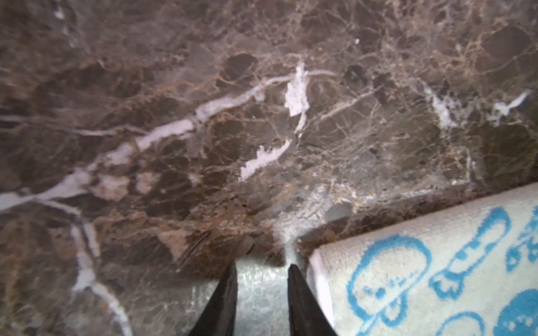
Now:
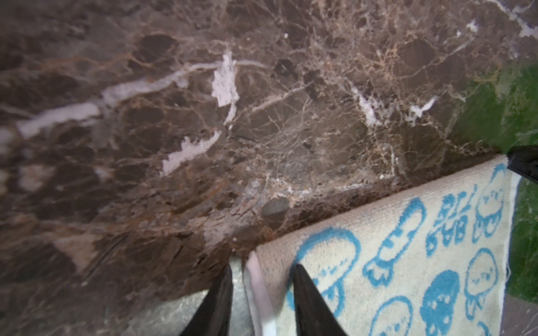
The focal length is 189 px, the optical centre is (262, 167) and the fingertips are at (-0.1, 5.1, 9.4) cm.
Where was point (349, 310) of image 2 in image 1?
[412, 320]
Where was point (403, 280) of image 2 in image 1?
[475, 295]
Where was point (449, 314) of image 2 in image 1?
out of view
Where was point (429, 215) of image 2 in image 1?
[515, 227]
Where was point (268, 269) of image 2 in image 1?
[332, 268]
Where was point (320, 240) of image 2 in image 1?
[386, 247]
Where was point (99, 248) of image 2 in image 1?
[189, 242]
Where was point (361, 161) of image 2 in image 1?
[431, 166]
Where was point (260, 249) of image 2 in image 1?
[323, 248]
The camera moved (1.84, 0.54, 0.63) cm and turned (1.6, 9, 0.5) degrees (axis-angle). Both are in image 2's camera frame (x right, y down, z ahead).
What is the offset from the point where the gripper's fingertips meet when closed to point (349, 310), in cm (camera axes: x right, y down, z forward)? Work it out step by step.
Match in image 1: (412, 320)
Lens distortion: small
Without the rotation = (412, 320) rotated by (-1.6, -9, -0.5) degrees = (372, 311)
Disparity in x = 372 - 349 = 23 px
Pixels from centre = 372 - 262 = 110 px
Depth = (focal length * move right - pixels from centre * move ahead) / disparity = (189 * 1.84 - 110 * 0.63) / 23 = (347.76 - 69.3) / 23 = 278.46 / 23 = 12.1 cm
Right of the camera ≈ 5.7 cm
Down from the camera ≈ 8.6 cm
Offset = (right, down, depth) - fingertips = (5.7, 8.6, 12.1) - (-0.1, 5.1, 9.4) = (5.8, 3.5, 2.7) cm
Would closing now pinch that exact spot? no
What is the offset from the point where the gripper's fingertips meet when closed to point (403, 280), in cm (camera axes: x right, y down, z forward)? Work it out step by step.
Match in image 1: (475, 295)
Lens distortion: small
Without the rotation = (475, 295) rotated by (-1.6, -9, -0.5) degrees = (421, 282)
Disparity in x = 421 - 403 = 18 px
Pixels from centre = 421 - 262 = 159 px
Depth = (focal length * move right - pixels from centre * move ahead) / disparity = (189 * 1.84 - 159 * 0.63) / 18 = (347.76 - 100.17) / 18 = 247.59 / 18 = 13.8 cm
Right of the camera ≈ 10.4 cm
Down from the camera ≈ 7.7 cm
Offset = (right, down, depth) - fingertips = (10.4, 7.7, 13.8) - (-0.1, 5.1, 9.4) = (10.5, 2.6, 4.4) cm
Would closing now pinch that exact spot? no
